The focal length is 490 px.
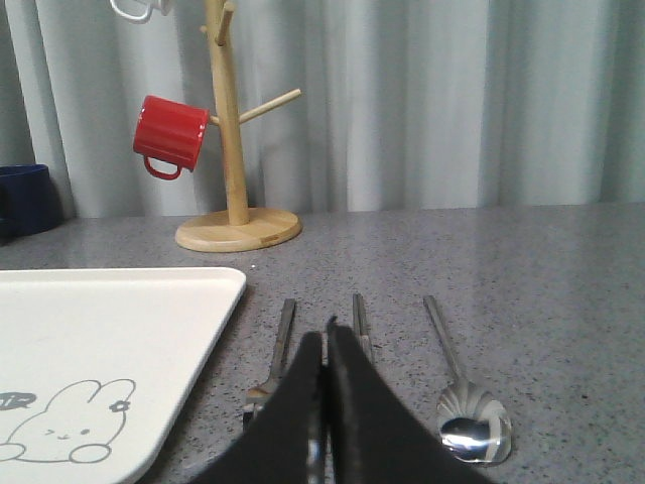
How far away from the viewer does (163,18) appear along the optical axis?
614 millimetres

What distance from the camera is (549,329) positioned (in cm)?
35.5

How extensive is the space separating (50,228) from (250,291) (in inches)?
14.64

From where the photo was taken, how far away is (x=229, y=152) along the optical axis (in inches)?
22.47

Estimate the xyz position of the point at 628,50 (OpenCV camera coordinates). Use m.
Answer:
(0.376, -0.218, 0.609)

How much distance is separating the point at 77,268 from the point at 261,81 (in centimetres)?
32.2

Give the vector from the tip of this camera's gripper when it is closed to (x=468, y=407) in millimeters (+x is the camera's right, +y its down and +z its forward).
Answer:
(77, 63, 152)

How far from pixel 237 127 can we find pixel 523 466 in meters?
0.444

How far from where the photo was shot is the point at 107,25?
25.20 inches

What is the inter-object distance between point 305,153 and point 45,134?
35.5 centimetres

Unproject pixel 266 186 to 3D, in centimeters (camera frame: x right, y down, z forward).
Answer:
(-7.3, -6.1, 68.6)

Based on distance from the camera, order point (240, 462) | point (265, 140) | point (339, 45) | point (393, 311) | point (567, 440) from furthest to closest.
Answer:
point (265, 140) → point (339, 45) → point (393, 311) → point (567, 440) → point (240, 462)

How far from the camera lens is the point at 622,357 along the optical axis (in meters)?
0.318

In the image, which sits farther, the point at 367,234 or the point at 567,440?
the point at 367,234

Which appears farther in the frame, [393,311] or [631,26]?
[631,26]

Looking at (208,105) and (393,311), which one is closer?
(393,311)

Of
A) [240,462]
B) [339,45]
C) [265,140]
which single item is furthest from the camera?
[265,140]

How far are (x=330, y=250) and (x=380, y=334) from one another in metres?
0.188

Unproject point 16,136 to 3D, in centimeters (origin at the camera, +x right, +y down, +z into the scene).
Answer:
(-42.6, -13.2, 70.4)

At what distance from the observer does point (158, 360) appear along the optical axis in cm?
33.6

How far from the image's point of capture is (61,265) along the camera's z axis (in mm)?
525

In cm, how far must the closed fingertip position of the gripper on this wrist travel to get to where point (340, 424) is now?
3.3

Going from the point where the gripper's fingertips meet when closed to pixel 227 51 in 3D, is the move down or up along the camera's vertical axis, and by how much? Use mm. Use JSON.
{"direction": "up", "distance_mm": 224}

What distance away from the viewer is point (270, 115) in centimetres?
65.3

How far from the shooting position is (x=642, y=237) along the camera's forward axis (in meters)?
0.530

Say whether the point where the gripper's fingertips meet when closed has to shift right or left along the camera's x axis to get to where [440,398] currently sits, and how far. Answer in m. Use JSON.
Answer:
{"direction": "right", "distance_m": 0.066}

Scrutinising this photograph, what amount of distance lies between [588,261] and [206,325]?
0.357 m
